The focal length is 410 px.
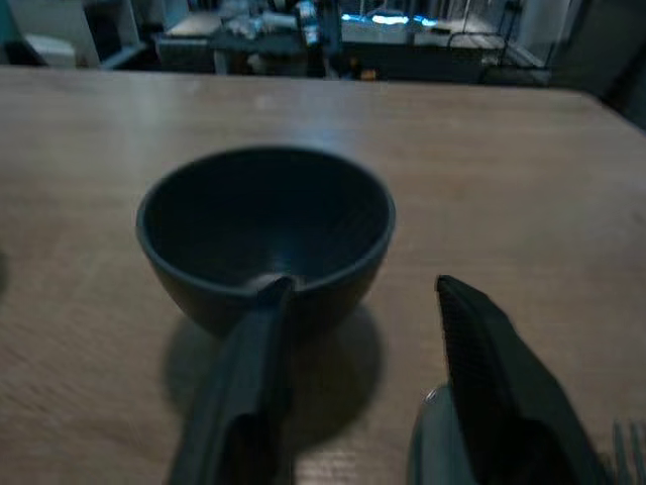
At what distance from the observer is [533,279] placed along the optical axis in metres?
0.209

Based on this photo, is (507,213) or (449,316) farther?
(507,213)

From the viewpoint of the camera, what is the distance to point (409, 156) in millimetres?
316

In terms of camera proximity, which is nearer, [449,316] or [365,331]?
[449,316]

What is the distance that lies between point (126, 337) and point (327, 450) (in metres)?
0.095

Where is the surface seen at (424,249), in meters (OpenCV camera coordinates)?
(0.055, 0.004, 0.225)

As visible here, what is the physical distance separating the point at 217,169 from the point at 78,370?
0.097 meters

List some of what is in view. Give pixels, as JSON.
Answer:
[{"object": "black bowl", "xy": [263, 233]}]

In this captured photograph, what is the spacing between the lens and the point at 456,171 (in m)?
0.296

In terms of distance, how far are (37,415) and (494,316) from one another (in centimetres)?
15.8

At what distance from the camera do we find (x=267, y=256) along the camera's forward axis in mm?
198

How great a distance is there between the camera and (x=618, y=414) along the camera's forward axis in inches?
5.95

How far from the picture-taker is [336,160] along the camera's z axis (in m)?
0.179

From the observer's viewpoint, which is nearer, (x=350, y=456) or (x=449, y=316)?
(x=449, y=316)

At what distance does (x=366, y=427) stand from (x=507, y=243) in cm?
13.8

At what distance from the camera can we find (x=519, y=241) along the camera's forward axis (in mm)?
233

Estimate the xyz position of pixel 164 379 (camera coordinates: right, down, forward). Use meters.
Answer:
(-0.061, 0.053, 0.160)

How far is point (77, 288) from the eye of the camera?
0.648 ft
